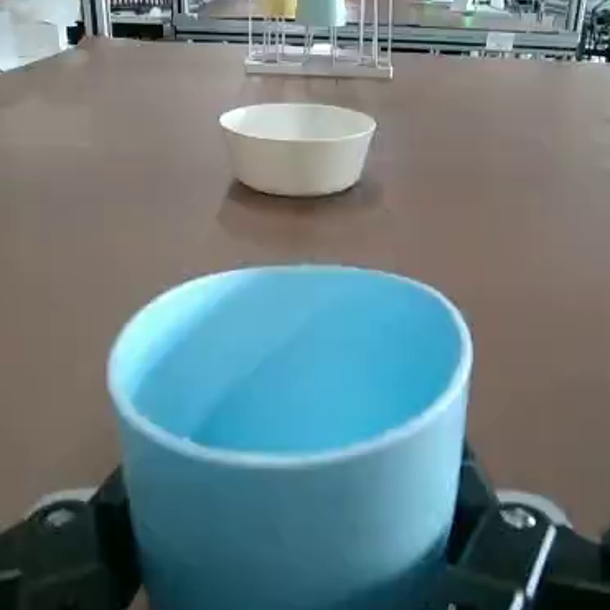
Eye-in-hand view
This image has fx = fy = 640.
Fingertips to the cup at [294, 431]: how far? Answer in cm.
0.8 cm

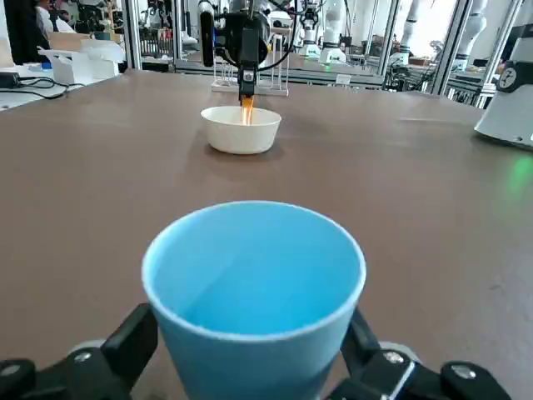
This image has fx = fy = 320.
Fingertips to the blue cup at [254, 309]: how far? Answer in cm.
0.2 cm

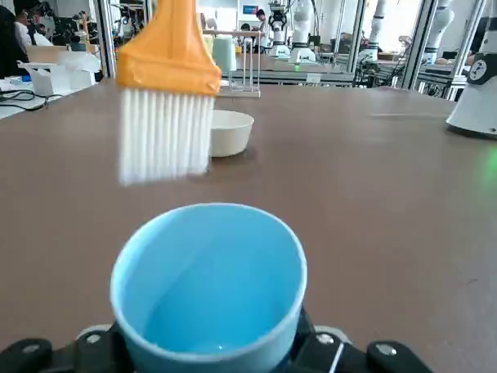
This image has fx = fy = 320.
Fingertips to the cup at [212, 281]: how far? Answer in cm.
1.2 cm

